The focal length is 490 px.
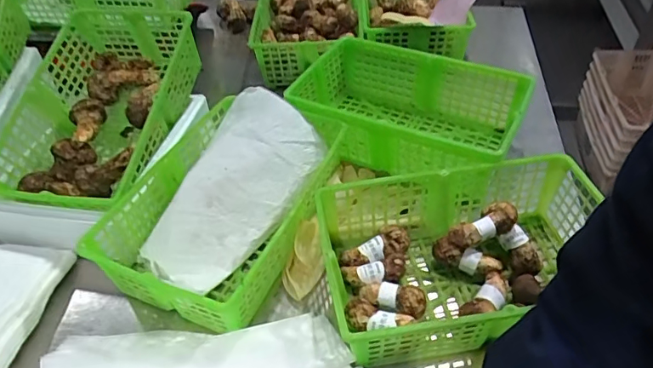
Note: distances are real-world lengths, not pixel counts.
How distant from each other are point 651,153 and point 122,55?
0.77 m

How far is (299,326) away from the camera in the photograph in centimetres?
56.7

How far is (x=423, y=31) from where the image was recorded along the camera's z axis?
900 millimetres

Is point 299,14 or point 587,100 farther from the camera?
point 587,100

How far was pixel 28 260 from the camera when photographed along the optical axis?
65.4cm

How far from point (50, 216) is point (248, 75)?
52.3 cm

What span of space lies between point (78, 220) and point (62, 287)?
96mm

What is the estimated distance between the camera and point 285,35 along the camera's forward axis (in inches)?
39.88

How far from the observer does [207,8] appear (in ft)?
3.64

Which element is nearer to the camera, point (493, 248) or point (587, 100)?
point (493, 248)

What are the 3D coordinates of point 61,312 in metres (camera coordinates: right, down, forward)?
(-0.343, 0.166, 0.639)

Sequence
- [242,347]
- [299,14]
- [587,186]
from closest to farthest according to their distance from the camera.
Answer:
[242,347] < [587,186] < [299,14]

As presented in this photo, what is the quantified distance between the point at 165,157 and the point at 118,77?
20.4 centimetres

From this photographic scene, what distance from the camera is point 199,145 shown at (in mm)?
733

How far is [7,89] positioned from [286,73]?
0.45 metres

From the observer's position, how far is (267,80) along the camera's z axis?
3.074ft

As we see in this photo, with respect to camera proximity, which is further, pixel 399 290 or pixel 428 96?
pixel 428 96

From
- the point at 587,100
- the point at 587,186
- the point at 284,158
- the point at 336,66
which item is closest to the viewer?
the point at 587,186

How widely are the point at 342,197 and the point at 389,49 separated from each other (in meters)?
0.34

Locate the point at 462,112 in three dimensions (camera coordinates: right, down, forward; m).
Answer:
(0.232, -0.123, 0.843)

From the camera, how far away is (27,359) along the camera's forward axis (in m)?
0.60

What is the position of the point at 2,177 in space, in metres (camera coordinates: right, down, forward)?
(-0.448, -0.009, 0.683)

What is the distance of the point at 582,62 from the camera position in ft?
8.06
